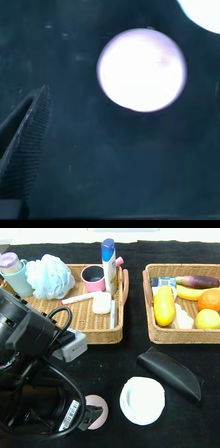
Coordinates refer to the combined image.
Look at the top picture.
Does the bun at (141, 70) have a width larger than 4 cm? yes
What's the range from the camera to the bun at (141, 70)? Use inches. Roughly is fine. 7
